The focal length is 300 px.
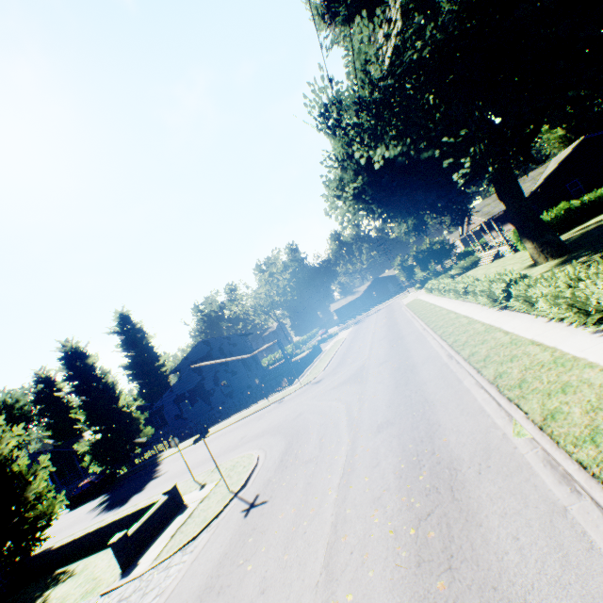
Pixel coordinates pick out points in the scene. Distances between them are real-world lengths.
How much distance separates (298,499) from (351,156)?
816 inches

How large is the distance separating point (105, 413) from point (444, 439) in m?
35.9

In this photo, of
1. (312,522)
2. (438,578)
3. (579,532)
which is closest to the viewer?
(579,532)

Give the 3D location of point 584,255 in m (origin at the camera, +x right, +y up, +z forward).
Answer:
(14.94, 2.41, 15.91)

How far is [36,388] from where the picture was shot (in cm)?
5228

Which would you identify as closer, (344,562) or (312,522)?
(344,562)

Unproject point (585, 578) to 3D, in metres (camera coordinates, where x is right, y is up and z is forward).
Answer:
(3.13, -3.05, 3.32)

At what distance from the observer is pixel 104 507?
20.9 meters

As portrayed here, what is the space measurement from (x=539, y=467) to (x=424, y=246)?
52607mm

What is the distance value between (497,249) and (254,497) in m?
35.6

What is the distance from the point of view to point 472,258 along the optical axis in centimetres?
3897

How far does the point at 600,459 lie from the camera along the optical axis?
442 cm

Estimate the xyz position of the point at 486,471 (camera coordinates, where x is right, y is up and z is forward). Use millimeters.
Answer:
(3392, -3116, 5523)

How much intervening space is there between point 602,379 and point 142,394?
2541 inches

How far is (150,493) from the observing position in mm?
17703

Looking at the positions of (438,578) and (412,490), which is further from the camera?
(412,490)

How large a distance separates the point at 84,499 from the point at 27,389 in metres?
31.5

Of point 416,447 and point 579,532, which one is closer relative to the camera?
point 579,532

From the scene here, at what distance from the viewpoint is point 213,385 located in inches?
1393

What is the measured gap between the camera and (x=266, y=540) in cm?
711

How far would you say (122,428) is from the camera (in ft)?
108

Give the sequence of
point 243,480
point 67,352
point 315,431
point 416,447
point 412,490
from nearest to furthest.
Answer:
point 412,490
point 416,447
point 243,480
point 315,431
point 67,352

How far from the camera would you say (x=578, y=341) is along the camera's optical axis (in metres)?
7.87
